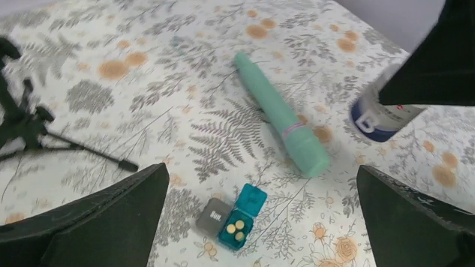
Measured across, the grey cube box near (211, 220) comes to 2.8 centimetres.
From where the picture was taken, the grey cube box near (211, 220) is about 35.7 centimetres away.
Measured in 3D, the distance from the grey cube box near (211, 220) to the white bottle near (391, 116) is 21.8 centimetres.
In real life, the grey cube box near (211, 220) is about 4.0 centimetres long.
